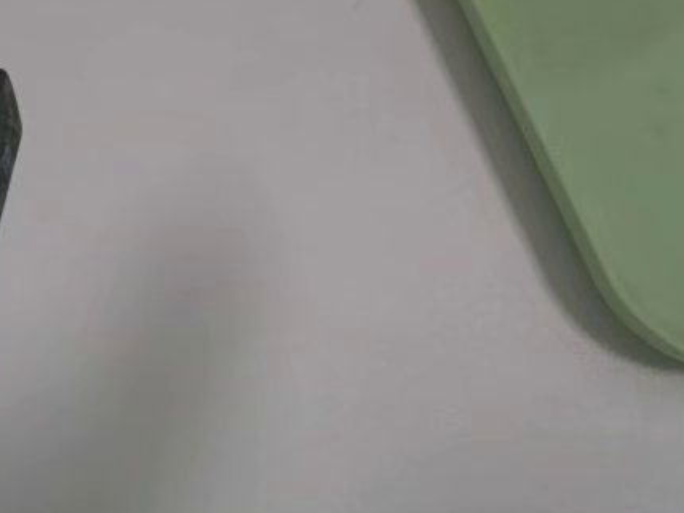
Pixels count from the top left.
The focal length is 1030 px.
Find the depth of the spot at [139, 35]. (Unit: centimeters) Return JSON.
Answer: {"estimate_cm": 24.5}
distance camera the spot at [120, 125]
(Unit: centimeters) Return JSON.
Answer: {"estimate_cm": 23.9}
Let me know the depth of the spot at [341, 328]. (Unit: centimeters) Return JSON.
Answer: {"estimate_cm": 23.5}
What's the range from the camera to the spot at [187, 224] (centimeters)? Return JSON.
Answer: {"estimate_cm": 23.6}
The spot at [596, 472] is how far from the camera (centimeters)? Return JSON.
Answer: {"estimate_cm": 23.5}
Work out how far the spot at [587, 8] is from the camera's viewpoint. (Unit: centimeters) Return JSON.
Answer: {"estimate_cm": 25.9}
